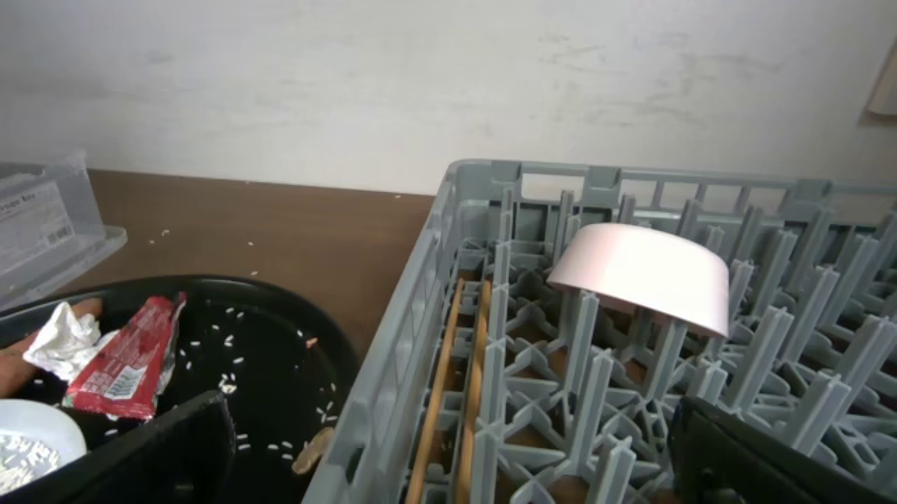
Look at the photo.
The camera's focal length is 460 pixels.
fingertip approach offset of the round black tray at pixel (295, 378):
0.19 meters
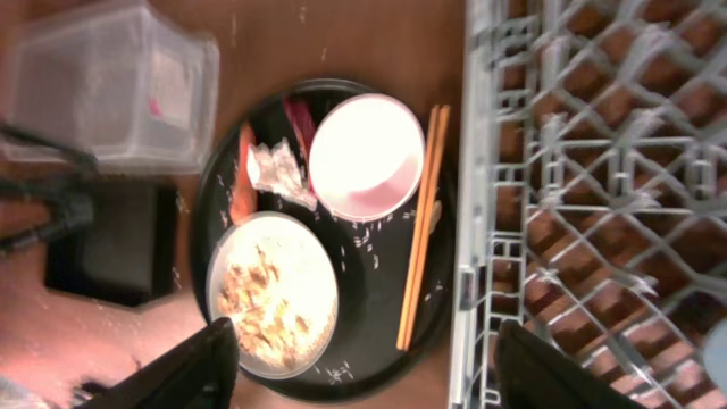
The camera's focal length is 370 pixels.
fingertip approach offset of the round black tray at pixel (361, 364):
0.21 meters
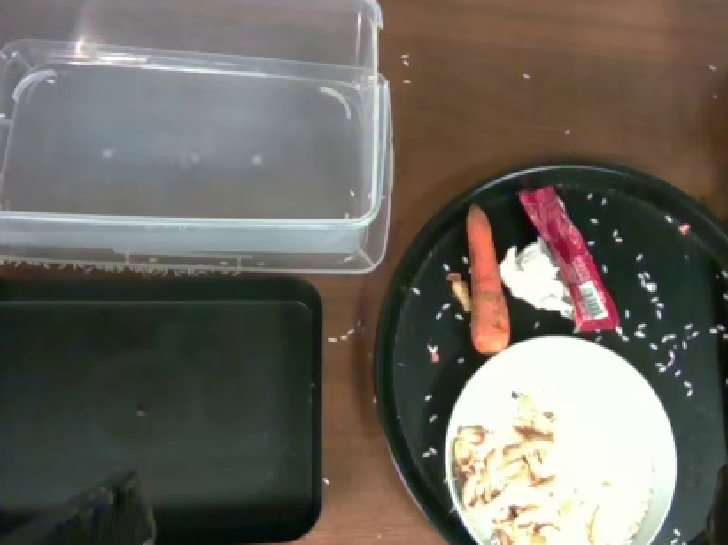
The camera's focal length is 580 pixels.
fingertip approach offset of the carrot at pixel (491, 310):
0.33 meters
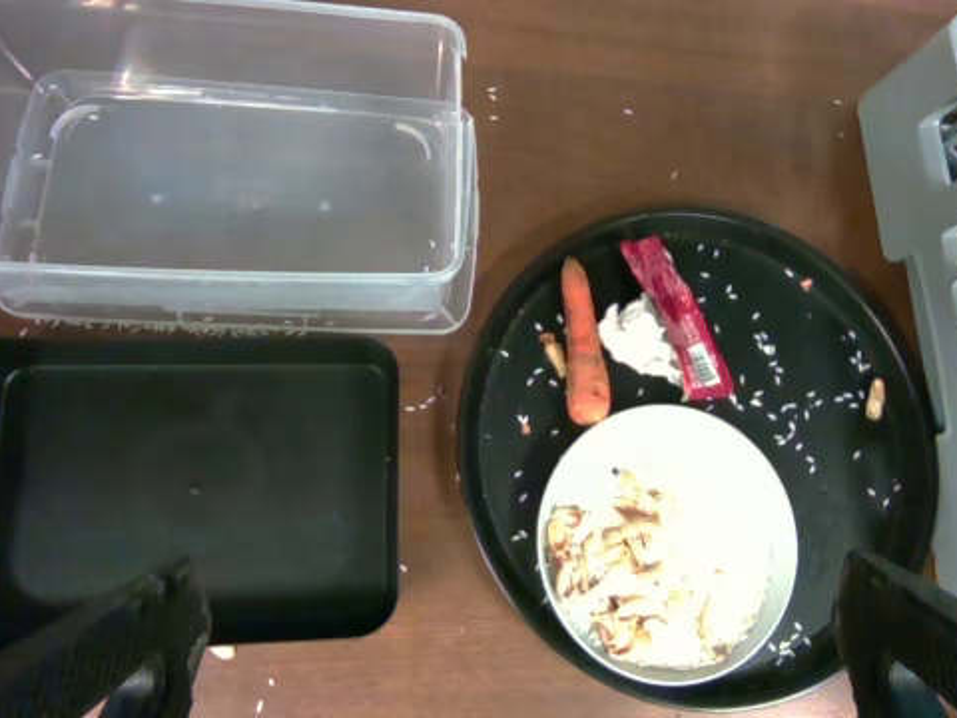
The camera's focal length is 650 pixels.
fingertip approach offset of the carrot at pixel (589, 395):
0.32 meters
